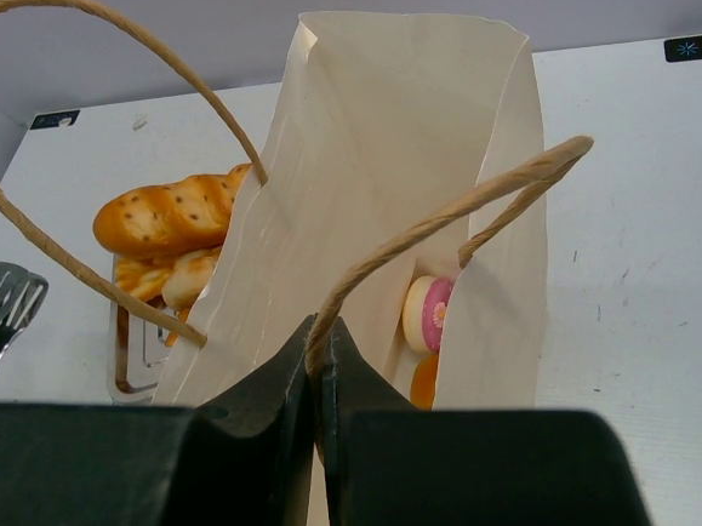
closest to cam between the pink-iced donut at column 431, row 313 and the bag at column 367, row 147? The bag sits closer.
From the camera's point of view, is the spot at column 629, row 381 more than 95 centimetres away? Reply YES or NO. NO
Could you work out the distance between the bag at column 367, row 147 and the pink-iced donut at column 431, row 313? ~17.4 centimetres
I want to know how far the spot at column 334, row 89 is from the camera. 24.7 centimetres or so.
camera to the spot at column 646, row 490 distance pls 35.8 centimetres or so.
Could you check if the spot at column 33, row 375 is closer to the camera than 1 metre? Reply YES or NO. YES
